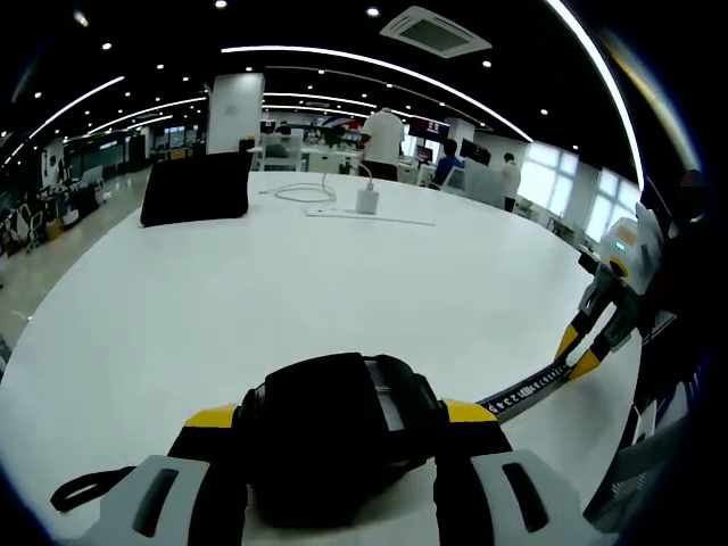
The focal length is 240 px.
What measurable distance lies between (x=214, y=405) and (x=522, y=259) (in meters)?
0.65

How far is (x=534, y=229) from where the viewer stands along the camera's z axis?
3.290 feet

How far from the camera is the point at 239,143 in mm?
4379

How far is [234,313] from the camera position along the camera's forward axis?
203mm

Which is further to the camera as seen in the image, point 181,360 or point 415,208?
point 415,208

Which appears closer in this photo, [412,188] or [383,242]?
[383,242]

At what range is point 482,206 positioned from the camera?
1108mm

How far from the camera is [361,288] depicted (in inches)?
10.62

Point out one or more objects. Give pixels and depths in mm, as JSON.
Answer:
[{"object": "tape measure case", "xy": [337, 420], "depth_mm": 60}]

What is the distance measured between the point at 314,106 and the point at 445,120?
351.6 centimetres

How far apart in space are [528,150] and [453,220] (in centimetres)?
616.2

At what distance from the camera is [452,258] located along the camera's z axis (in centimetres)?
39.0

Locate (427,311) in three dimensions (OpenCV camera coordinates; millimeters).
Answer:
(82, 24, 253)

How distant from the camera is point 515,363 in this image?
7.86 inches

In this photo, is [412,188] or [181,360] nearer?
[181,360]

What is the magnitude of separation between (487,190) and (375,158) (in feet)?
5.81

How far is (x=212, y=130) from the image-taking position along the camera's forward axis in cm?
393.8

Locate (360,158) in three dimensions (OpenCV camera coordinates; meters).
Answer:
(0.110, -1.695, 2.837)
